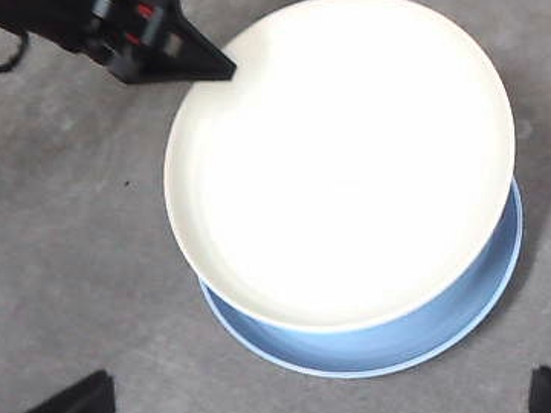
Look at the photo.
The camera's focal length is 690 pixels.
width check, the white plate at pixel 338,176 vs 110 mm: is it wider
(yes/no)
Yes
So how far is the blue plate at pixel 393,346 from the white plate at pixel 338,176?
Approx. 104 mm
